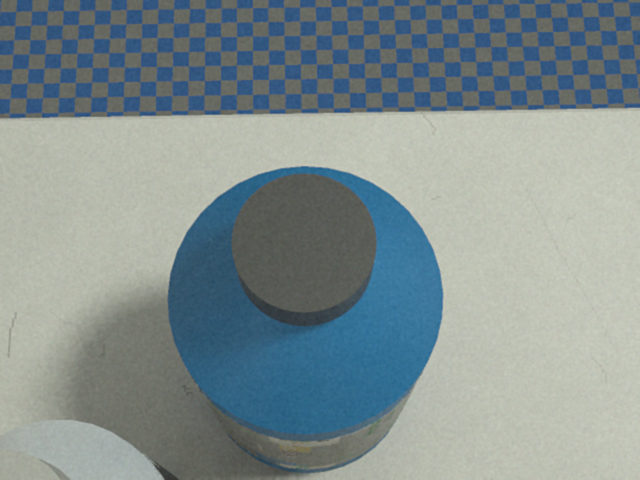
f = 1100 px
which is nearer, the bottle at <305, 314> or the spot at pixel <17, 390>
the bottle at <305, 314>
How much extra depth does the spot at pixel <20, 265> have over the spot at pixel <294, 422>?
around 0.12 meters
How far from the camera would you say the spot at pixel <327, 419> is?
around 0.26 meters
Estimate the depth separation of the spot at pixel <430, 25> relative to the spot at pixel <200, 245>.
around 1.06 meters
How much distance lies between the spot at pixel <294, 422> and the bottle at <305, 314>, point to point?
around 0.04 meters
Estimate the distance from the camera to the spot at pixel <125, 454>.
around 0.25 meters
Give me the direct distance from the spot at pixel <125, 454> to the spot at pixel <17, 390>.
around 0.13 meters
